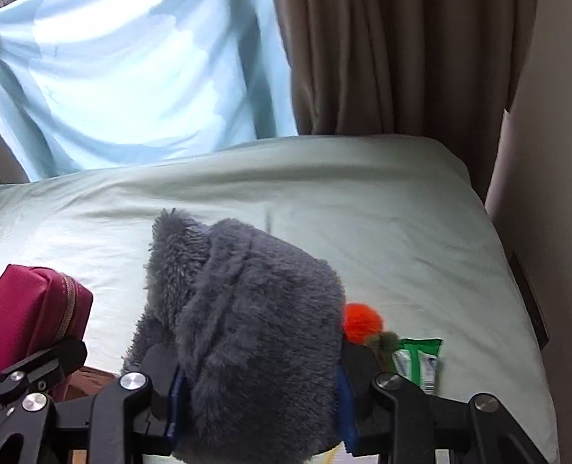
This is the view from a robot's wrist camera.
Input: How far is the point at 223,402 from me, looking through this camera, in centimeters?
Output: Roughly 8.0 centimeters from the viewpoint.
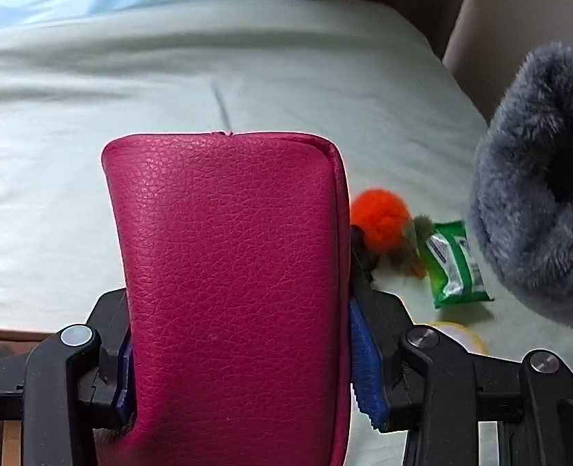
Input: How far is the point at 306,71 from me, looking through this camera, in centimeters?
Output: Roughly 54.1 centimeters from the viewpoint.
